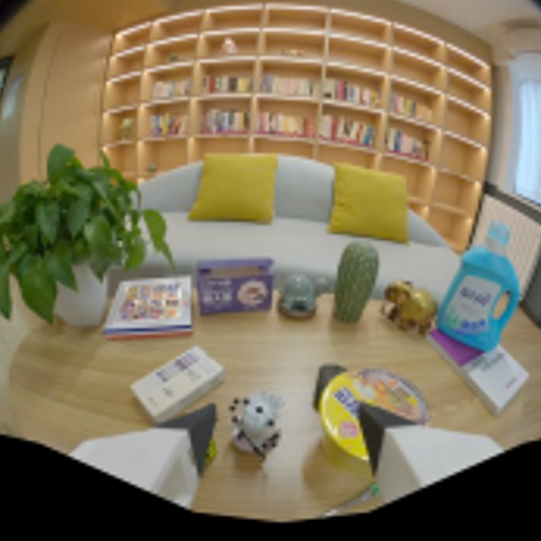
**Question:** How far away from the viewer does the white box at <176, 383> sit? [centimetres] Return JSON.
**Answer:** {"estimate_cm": 38.1}

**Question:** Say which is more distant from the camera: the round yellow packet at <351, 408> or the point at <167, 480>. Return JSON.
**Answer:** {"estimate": "round yellow packet at <351, 408>"}

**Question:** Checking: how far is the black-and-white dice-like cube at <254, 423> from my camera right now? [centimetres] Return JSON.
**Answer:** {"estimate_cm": 26.5}

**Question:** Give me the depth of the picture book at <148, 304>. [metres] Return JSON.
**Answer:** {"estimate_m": 0.549}

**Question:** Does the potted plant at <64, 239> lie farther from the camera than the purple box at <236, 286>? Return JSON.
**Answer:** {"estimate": false}

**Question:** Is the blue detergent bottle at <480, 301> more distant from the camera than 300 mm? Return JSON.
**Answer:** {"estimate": true}

